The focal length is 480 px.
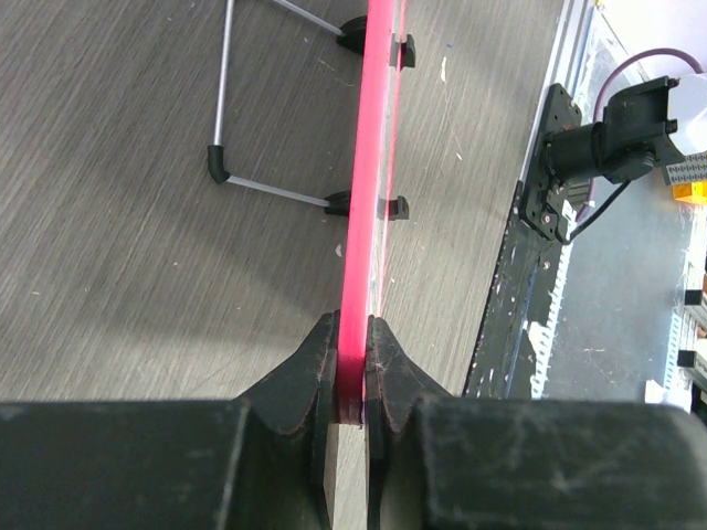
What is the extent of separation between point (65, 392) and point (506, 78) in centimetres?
52.4

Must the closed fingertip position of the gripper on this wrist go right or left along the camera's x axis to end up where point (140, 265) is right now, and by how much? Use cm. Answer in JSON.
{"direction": "left", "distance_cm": 13.1}

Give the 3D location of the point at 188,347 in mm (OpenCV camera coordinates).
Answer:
(-108, 54, 312)

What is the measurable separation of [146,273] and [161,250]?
0.058 feet

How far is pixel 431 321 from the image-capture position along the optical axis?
45.1 cm

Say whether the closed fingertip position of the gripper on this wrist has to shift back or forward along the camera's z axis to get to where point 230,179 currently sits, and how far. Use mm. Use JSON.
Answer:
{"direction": "forward", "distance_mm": 184}

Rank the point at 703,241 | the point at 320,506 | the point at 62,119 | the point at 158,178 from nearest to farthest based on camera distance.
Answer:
1. the point at 320,506
2. the point at 62,119
3. the point at 158,178
4. the point at 703,241

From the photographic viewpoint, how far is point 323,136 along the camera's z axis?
38.6 centimetres

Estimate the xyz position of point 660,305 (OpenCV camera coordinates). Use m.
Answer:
(0.504, 0.066, 0.774)

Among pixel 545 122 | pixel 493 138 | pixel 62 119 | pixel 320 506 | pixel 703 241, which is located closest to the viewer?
pixel 320 506

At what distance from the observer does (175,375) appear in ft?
1.004

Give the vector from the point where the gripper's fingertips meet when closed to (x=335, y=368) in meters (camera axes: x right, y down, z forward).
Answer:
(-0.002, 0.002, -0.052)

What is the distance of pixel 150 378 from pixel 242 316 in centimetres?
7.1

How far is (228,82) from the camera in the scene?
0.339 m

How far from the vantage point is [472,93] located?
0.506m

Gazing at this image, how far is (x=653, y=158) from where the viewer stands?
1.540 ft

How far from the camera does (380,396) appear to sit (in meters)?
0.082

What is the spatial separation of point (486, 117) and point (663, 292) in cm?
50.1

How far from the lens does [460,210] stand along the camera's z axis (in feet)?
1.590

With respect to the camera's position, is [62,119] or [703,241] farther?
[703,241]

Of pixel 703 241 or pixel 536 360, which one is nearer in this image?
pixel 536 360

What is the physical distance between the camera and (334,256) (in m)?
0.386

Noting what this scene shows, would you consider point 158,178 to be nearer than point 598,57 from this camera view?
Yes

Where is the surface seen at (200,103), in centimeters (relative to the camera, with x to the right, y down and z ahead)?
(-10.4, -11.0, 32.6)

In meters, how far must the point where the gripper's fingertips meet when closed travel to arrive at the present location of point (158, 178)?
0.213

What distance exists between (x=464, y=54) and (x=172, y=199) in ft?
1.155

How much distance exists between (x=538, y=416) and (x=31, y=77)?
0.325 m
